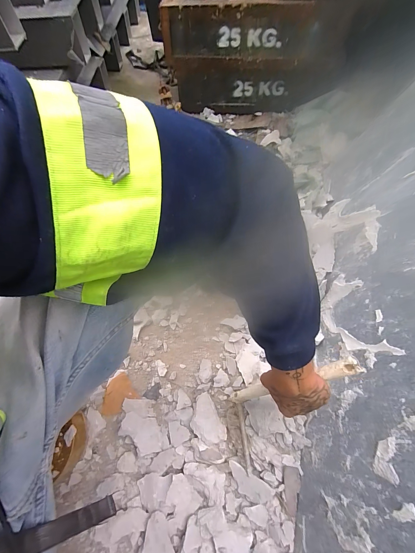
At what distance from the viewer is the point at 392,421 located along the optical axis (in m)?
0.355

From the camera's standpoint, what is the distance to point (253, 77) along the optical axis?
0.904 meters

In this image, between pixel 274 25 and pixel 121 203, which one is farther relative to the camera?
pixel 274 25

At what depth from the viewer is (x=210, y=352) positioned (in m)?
0.553

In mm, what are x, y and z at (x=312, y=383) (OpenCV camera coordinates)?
(123, 133, 304)

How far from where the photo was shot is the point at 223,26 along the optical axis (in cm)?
80.1

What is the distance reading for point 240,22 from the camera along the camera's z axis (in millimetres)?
800

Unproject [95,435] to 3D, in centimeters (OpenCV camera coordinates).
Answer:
(-23.0, 32.4, 45.2)

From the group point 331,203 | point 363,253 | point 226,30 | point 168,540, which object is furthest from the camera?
point 226,30

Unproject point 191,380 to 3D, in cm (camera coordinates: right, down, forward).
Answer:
(-3.8, 23.0, 51.8)

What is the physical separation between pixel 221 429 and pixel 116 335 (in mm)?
331

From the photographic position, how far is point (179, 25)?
2.678ft

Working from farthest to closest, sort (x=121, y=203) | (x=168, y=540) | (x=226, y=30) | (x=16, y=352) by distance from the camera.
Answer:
(x=226, y=30)
(x=168, y=540)
(x=16, y=352)
(x=121, y=203)

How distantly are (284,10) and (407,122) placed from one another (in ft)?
1.526

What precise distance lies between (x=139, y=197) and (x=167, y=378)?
1.563 feet

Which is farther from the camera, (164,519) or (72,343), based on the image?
(164,519)

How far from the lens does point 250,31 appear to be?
812 mm

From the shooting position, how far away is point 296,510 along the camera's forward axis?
1.353 ft

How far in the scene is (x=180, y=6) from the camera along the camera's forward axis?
786 millimetres

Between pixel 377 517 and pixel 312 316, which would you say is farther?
pixel 377 517

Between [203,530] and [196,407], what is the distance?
191 millimetres

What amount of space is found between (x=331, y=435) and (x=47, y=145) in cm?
53.4
